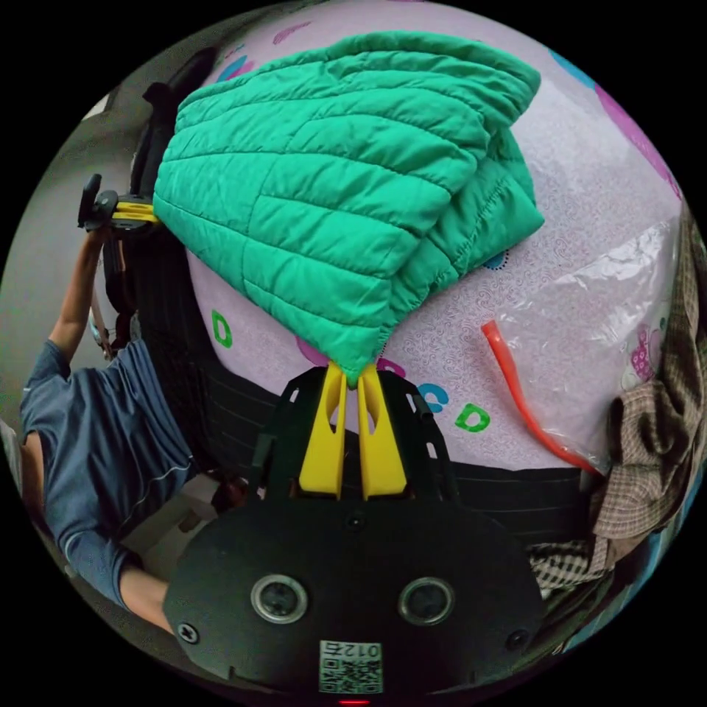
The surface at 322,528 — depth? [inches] Looks like 1.6 inches.
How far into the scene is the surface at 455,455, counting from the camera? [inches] I'd estimate 8.0 inches.
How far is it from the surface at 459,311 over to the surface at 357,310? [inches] ~3.6 inches
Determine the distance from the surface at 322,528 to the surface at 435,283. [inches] My estimate is 4.8 inches.
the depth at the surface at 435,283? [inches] 4.3 inches.
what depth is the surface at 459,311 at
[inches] Somewhere near 5.6 inches.
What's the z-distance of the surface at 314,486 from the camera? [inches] Around 2.3 inches.
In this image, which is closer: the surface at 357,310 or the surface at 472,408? Pretty sure it's the surface at 357,310.
